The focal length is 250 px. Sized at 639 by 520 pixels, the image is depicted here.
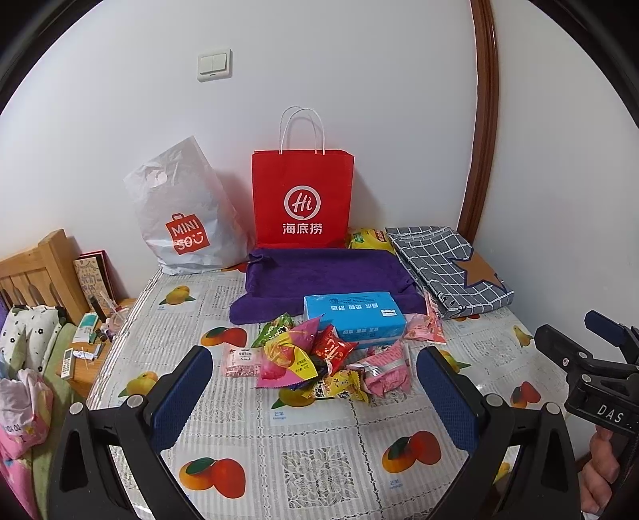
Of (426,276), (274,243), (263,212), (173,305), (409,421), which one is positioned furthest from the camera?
(274,243)

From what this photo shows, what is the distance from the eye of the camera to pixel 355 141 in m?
0.577

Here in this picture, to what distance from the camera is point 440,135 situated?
0.582 metres

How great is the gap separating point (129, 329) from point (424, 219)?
86.5 centimetres

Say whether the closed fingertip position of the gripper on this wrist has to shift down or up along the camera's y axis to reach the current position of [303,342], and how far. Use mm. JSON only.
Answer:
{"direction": "down", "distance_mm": 47}

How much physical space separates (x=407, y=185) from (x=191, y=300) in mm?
658

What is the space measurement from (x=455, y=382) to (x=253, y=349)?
0.319 metres

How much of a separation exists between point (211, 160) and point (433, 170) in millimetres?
647

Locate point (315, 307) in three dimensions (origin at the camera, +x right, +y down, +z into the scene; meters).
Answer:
(0.001, 0.046, 0.387)

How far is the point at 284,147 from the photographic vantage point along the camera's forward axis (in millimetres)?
565

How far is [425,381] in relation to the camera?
0.316ft

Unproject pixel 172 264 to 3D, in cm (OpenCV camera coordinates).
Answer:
(-35.1, -3.3, 53.2)

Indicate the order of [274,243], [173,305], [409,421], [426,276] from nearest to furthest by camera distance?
[409,421] < [173,305] < [426,276] < [274,243]

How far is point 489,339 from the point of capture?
396mm

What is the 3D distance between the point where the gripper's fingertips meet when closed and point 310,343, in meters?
0.195

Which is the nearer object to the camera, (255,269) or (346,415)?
(346,415)

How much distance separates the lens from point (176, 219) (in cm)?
47.3

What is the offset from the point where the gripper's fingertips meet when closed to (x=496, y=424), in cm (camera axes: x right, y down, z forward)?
(5.6, 1.1, -8.1)

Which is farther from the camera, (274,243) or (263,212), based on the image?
(274,243)

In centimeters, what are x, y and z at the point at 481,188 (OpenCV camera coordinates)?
(55.2, -29.6, 64.1)

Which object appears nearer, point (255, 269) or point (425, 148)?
point (255, 269)

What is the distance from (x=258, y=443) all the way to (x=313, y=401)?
9.4 centimetres

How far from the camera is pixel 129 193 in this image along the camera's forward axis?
41.7cm

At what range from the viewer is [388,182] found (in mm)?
655

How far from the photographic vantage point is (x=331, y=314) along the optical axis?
1.218 ft

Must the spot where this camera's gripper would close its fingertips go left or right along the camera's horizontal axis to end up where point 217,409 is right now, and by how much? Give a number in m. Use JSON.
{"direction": "left", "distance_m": 0.130}

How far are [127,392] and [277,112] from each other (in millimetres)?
665
